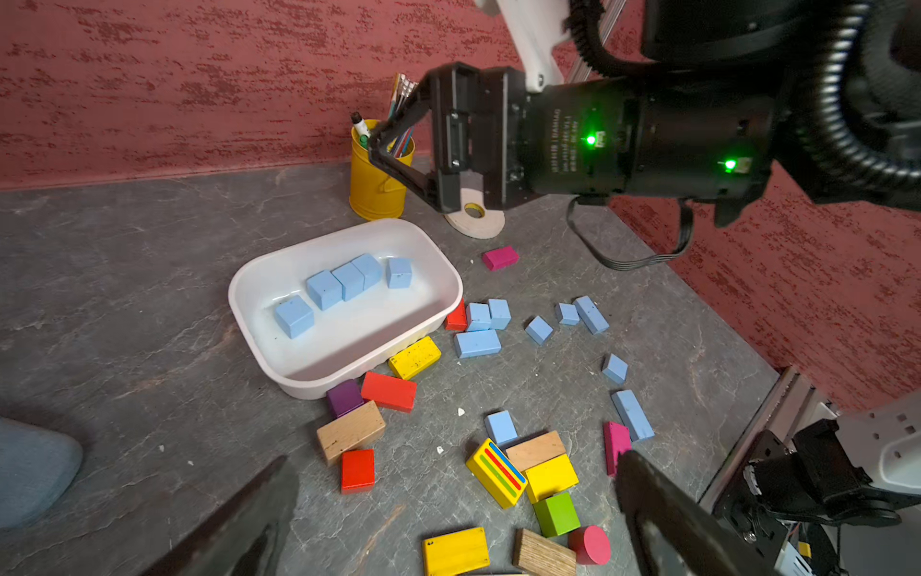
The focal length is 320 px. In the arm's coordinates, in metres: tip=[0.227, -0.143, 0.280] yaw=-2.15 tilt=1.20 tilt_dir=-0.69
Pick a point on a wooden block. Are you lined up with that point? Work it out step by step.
Wooden block: pixel (353, 430)
Going straight down, the gripper lands at: (375, 546)
Gap right in the image ~ -0.037 m
Gap up in the image ~ 0.084 m
Image right, in the arm's axes = (cos(yaw), sin(yaw)) = (cos(-2.15), sin(-2.15)) = (-0.547, -0.837)
Image up, in the arm's axes = (-sin(yaw), cos(yaw)) = (0.837, -0.547)
Move = gap right * image right + gap up * image up = -0.037 * (-0.547, -0.837) + 0.084 * (0.837, -0.547) = (0.091, -0.015) m
New position = tip + move = (0.227, -0.143) + (0.091, -0.015) = (0.318, -0.158) m
Length of the move = sqrt(0.091**2 + (-0.015)**2) = 0.092 m
Lined up (within 0.02 m)? 0.092 >= 0.02, so no
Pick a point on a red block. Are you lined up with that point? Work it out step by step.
Red block: pixel (388, 390)
Going straight down, the gripper lands at: (375, 546)
Gap right in the image ~ -0.007 m (as if seen from straight overhead; perspective puts the point's pixel right of the landing spot)
Gap up in the image ~ 0.131 m
Image right, in the arm's axes = (cos(yaw), sin(yaw)) = (cos(-2.15), sin(-2.15)) = (-0.547, -0.837)
Image up, in the arm's axes = (-sin(yaw), cos(yaw)) = (0.837, -0.547)
Move = gap right * image right + gap up * image up = -0.007 * (-0.547, -0.837) + 0.131 * (0.837, -0.547) = (0.113, -0.066) m
New position = tip + move = (0.227, -0.143) + (0.113, -0.066) = (0.340, -0.209) m
Length of the move = sqrt(0.113**2 + (-0.066)**2) = 0.131 m
Lined up (within 0.02 m)? 0.131 >= 0.02, so no
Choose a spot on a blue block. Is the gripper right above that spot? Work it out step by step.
Blue block: pixel (634, 421)
Going straight down, the gripper lands at: (375, 546)
Gap right in the image ~ 0.323 m
Gap up in the image ~ 0.130 m
Image right, in the arm's axes = (cos(yaw), sin(yaw)) = (cos(-2.15), sin(-2.15)) = (-0.547, -0.837)
Image up, in the arm's axes = (-sin(yaw), cos(yaw)) = (0.837, -0.547)
Move = gap right * image right + gap up * image up = 0.323 * (-0.547, -0.837) + 0.130 * (0.837, -0.547) = (-0.068, -0.341) m
New position = tip + move = (0.227, -0.143) + (-0.068, -0.341) = (0.159, -0.484) m
Length of the move = sqrt((-0.068)**2 + (-0.341)**2) = 0.348 m
Lined up (within 0.02 m)? 0.348 >= 0.02, so no
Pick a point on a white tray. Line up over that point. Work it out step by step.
White tray: pixel (369, 327)
Going straight down, the gripper lands at: (375, 546)
Gap right in the image ~ -0.041 m
Gap up in the image ~ 0.212 m
Image right, in the arm's axes = (cos(yaw), sin(yaw)) = (cos(-2.15), sin(-2.15)) = (-0.547, -0.837)
Image up, in the arm's axes = (-sin(yaw), cos(yaw)) = (0.837, -0.547)
Move = gap right * image right + gap up * image up = -0.041 * (-0.547, -0.837) + 0.212 * (0.837, -0.547) = (0.200, -0.082) m
New position = tip + move = (0.227, -0.143) + (0.200, -0.082) = (0.427, -0.225) m
Length of the move = sqrt(0.200**2 + (-0.082)**2) = 0.216 m
Lined up before the move (within 0.02 m)? 0.216 >= 0.02, so no
